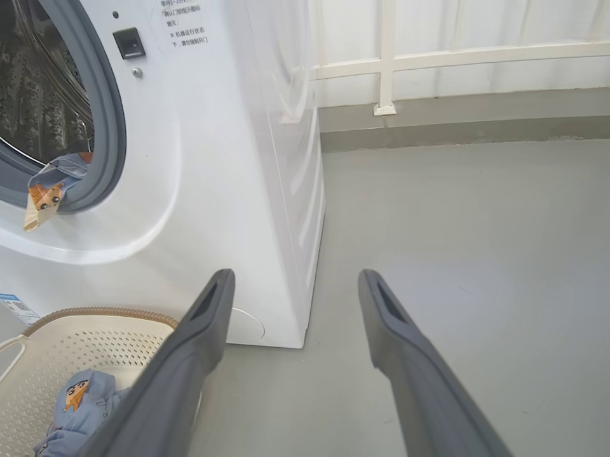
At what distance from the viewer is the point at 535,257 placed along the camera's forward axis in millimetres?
573

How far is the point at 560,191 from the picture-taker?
2.302ft

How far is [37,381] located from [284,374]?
0.37m

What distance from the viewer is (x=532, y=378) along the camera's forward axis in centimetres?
42.1

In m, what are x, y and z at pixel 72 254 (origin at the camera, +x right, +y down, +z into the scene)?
(-0.322, 0.037, 0.411)

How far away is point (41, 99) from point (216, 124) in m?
0.54

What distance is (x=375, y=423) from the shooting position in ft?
1.33

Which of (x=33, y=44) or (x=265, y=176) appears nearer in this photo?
(x=265, y=176)

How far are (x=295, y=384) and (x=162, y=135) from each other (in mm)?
379

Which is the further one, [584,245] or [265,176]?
[584,245]

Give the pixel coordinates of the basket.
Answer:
(7, 355)

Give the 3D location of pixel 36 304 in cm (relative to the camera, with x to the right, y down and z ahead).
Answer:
(-46.4, 13.3, 50.3)

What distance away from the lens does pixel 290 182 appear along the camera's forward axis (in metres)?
0.38

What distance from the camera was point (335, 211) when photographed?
2.491 ft

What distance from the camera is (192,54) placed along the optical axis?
0.22 m

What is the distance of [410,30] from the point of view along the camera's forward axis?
0.88 m

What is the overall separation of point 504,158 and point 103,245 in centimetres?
91.4

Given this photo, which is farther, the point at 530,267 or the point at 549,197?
the point at 549,197

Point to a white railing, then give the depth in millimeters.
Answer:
(452, 57), 880 millimeters
